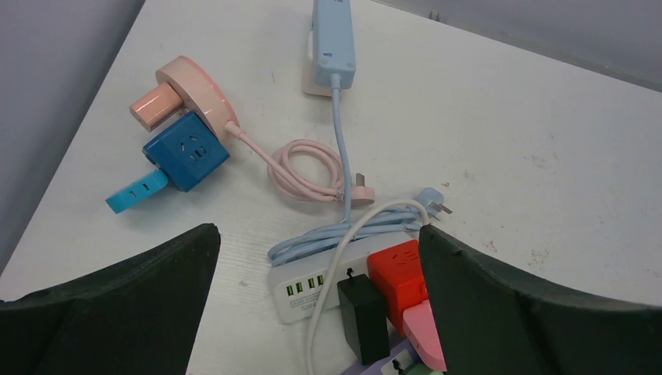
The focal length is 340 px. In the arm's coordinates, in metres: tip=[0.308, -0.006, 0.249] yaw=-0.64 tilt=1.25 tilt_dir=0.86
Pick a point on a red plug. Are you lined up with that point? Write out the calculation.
Red plug: pixel (396, 275)
Where the gripper would land, going straight down: (284, 278)
Offset right in the picture ≈ 0.096 m
Offset up in the picture ≈ 0.000 m
Picture right, in the arm's axes = (cos(yaw), sin(yaw)) = (cos(-0.64), sin(-0.64)) = (0.802, -0.597)
Picture up, in the arm's axes = (-sin(yaw), cos(yaw)) = (0.597, 0.802)
Move = offset right × picture right + offset up × picture up = 0.096 × (0.802, -0.597) + 0.000 × (0.597, 0.802) = (0.077, -0.057) m
Target = tip + move = (0.308, -0.006) + (0.077, -0.057) = (0.385, -0.063) m
Distance to move = √(0.077² + (-0.057)²) = 0.096 m
Lined up (within 0.02 m)? 0.096 ≥ 0.02, so no
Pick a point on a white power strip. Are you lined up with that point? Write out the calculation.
White power strip: pixel (312, 288)
Where the gripper would land, going straight down: (284, 278)
Offset right in the picture ≈ 0.027 m
Offset up in the picture ≈ -0.008 m
Picture right, in the arm's axes = (cos(yaw), sin(yaw)) = (cos(-0.64), sin(-0.64)) = (0.802, -0.597)
Picture up, in the arm's axes = (-sin(yaw), cos(yaw)) = (0.597, 0.802)
Move = offset right × picture right + offset up × picture up = 0.027 × (0.802, -0.597) + (-0.008) × (0.597, 0.802) = (0.017, -0.023) m
Target = tip + move = (0.308, -0.006) + (0.017, -0.023) = (0.325, -0.029) m
Distance to move = √(0.017² + (-0.023)²) = 0.029 m
Lined up (within 0.02 m)? 0.029 ≥ 0.02, so no
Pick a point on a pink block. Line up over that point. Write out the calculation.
Pink block: pixel (424, 338)
Where the gripper would land, going straight down: (284, 278)
Offset right in the picture ≈ 0.108 m
Offset up in the picture ≈ -0.051 m
Picture right, in the arm's axes = (cos(yaw), sin(yaw)) = (cos(-0.64), sin(-0.64)) = (0.802, -0.597)
Picture up, in the arm's axes = (-sin(yaw), cos(yaw)) = (0.597, 0.802)
Move = offset right × picture right + offset up × picture up = 0.108 × (0.802, -0.597) + (-0.051) × (0.597, 0.802) = (0.056, -0.105) m
Target = tip + move = (0.308, -0.006) + (0.056, -0.105) = (0.364, -0.111) m
Distance to move = √(0.056² + (-0.105)²) = 0.119 m
Lined up already (within 0.02 m)? 0.119 ≥ 0.02, so no
